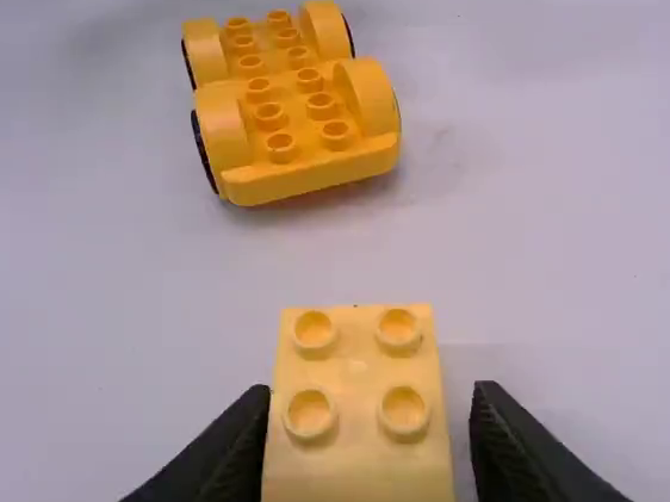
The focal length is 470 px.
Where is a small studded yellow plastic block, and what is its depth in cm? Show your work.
Location: (357, 440)
Endpoints: (270, 411), (444, 411)
Span in pixels = 444 − 270 = 174 px
True span ≈ 3.1 cm
Depth = focal length × true span ÷ span in pixels = 470 × 3.1 ÷ 174 = 8.4 cm
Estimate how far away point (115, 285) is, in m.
0.129
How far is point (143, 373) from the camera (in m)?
0.112
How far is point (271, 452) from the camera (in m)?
0.079
